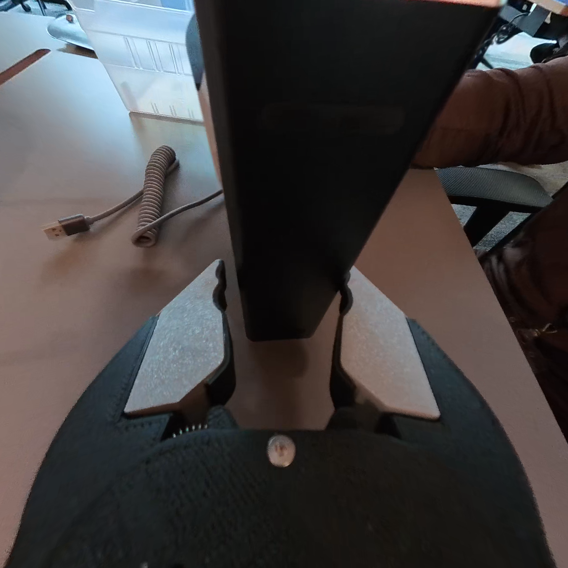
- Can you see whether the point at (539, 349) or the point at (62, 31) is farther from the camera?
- The point at (62, 31)
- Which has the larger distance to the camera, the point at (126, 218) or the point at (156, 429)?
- The point at (126, 218)
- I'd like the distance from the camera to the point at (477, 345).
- 18.7 cm
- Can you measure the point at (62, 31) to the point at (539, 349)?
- 82.1 cm
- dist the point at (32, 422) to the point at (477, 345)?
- 30.4 cm
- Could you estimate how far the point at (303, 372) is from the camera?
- 16.6 cm
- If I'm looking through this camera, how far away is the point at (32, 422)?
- 13.8 cm
